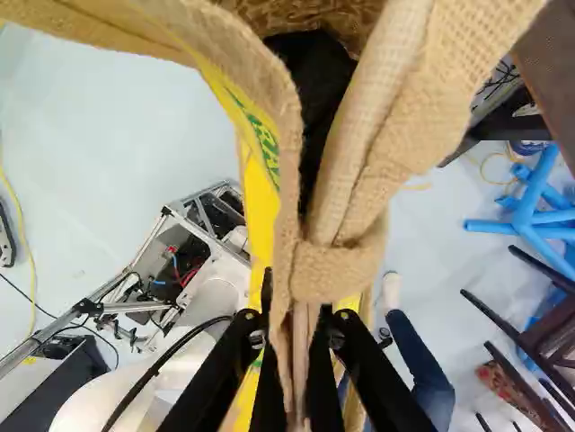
### Find the depth of pixel (x=516, y=134). No need to be exact. Say it as you would aloud.
Seventy-five centimetres.

### Give me the range from the camera to pixel (x=99, y=161). No need to be exact. Say it as you would aloud.
One hundred nine centimetres.

### Which is further into the scene, pixel (x=464, y=178) or pixel (x=188, y=260)?
Pixel (x=464, y=178).

### What is the direct line distance between pixel (x=516, y=143) and pixel (x=420, y=327)? No need to be exact. Say it as you would aloud.
One hundred fifteen centimetres.

